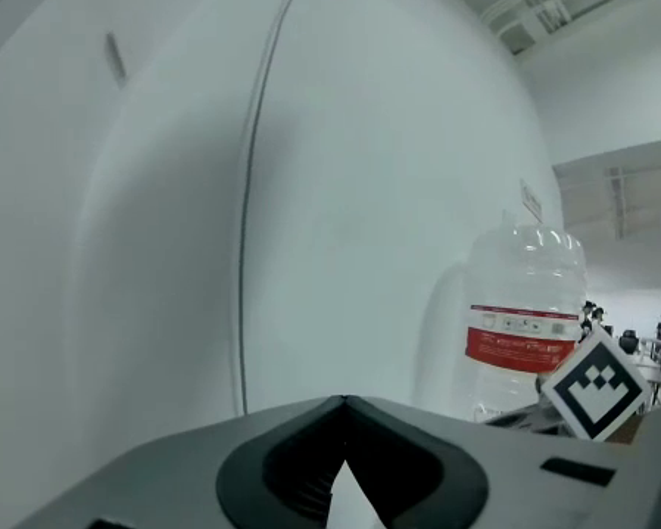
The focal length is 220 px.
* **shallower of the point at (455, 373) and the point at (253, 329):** the point at (253, 329)
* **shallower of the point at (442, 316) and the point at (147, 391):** the point at (147, 391)
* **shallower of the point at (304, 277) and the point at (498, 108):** the point at (304, 277)
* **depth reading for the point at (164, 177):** 260 mm
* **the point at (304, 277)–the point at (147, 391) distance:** 271 mm
